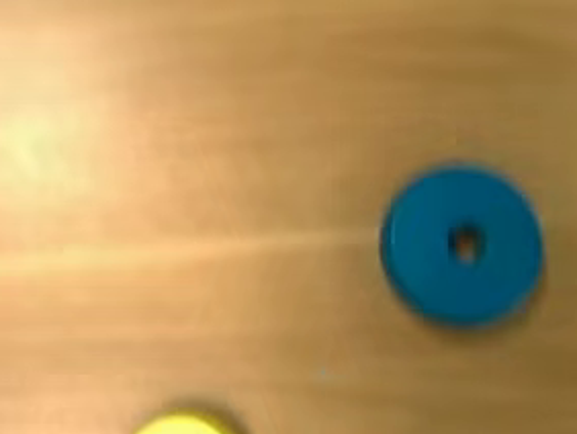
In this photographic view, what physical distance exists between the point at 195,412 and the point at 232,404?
1.5cm

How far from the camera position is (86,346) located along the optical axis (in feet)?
1.057

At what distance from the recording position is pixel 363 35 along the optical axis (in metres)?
0.354

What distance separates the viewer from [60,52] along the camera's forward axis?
0.346m

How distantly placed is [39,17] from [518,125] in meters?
0.213

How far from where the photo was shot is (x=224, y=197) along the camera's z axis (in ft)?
1.104

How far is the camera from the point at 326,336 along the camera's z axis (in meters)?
0.327

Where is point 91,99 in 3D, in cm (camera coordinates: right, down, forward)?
(-8.3, -5.0, 34.2)

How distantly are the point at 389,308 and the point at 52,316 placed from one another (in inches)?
5.34

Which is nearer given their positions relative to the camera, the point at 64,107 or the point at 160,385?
the point at 160,385

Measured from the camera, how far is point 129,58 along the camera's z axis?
1.138ft

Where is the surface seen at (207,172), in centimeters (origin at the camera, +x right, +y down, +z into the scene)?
(-3.3, -1.8, 33.8)

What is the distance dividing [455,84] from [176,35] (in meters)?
0.124

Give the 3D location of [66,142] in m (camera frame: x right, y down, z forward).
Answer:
(-0.092, -0.031, 0.338)

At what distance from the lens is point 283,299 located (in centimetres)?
32.9

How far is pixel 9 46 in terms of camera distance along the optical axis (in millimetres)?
345

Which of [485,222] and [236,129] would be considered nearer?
[485,222]

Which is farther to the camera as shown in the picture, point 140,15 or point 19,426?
point 140,15

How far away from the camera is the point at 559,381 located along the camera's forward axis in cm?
32.7

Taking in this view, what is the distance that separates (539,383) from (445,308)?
5.5cm

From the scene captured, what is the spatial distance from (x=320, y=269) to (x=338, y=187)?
0.036 metres
